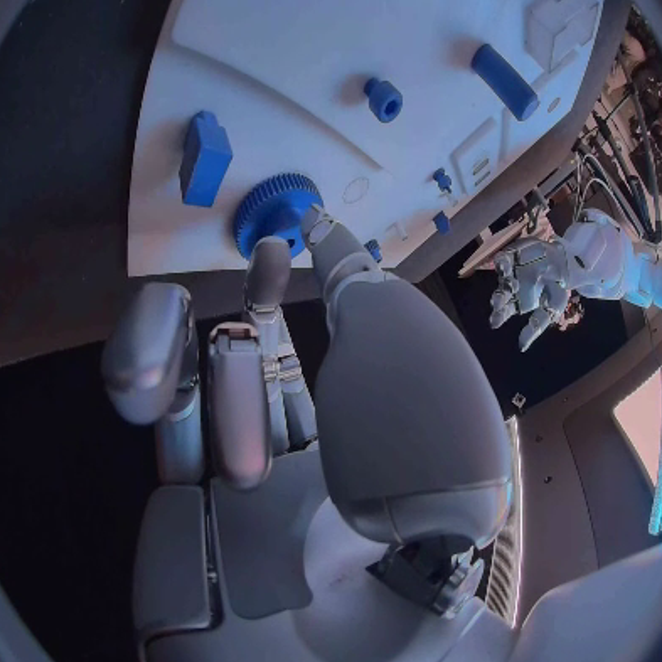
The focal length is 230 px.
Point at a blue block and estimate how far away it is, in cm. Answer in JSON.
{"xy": [206, 157], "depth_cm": 6.1}
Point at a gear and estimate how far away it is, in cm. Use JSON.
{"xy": [273, 214], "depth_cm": 12.0}
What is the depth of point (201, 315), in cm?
19.9
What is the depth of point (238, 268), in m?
0.17
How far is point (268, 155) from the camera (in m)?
0.10
